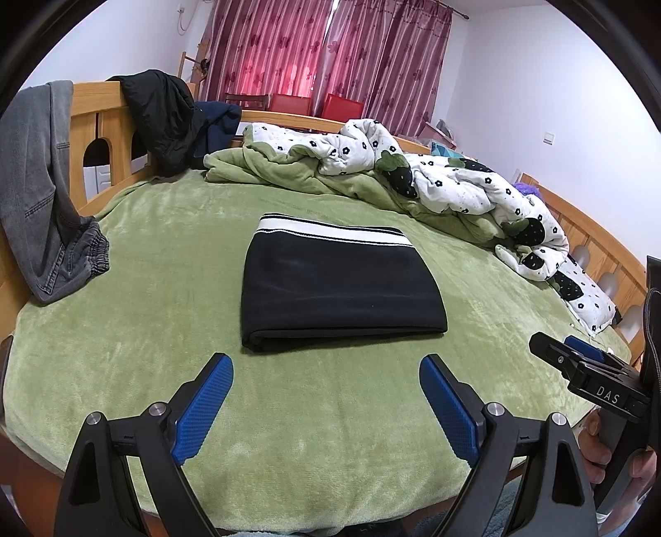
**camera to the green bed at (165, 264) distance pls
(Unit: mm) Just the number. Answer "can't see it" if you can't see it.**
403

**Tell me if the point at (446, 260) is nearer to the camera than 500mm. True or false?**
False

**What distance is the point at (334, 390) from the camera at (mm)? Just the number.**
289

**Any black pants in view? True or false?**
True

